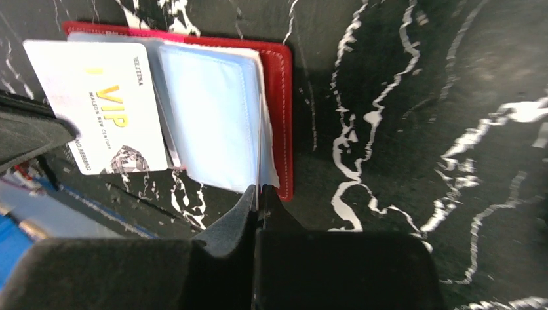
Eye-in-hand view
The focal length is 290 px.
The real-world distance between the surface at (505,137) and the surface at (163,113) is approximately 17.8 cm.
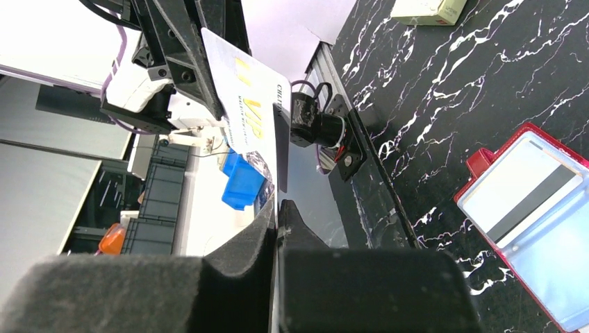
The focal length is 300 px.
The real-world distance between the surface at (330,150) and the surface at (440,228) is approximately 30.5 cm.
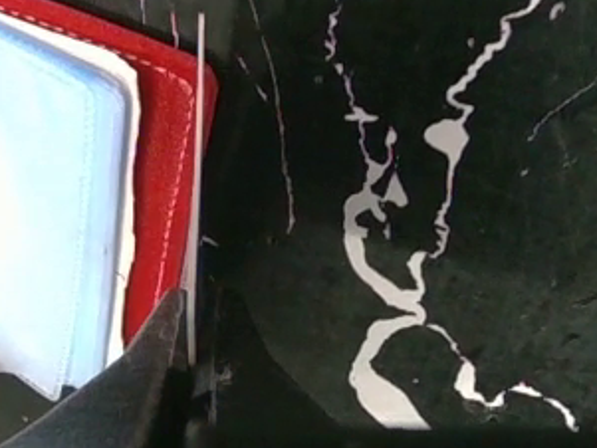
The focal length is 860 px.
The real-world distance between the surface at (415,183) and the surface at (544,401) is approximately 5.5 cm.
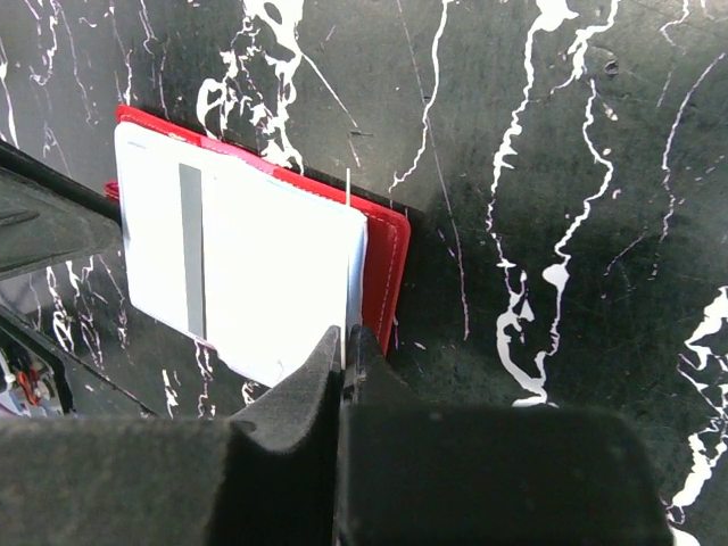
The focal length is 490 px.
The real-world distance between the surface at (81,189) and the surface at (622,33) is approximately 23.4 cm.
